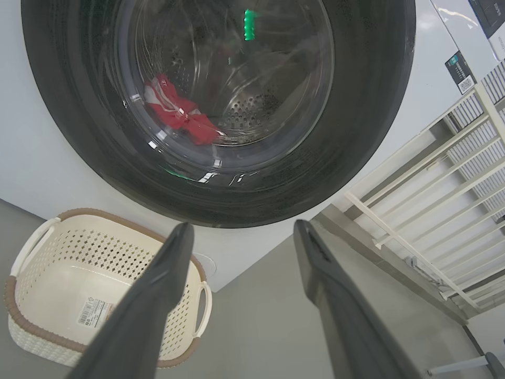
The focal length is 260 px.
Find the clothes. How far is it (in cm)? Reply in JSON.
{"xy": [178, 113], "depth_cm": 45.2}
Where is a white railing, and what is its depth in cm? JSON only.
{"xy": [441, 200], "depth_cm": 166.3}
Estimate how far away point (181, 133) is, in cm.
45.8
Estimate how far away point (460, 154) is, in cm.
150.3
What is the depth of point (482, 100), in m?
1.21
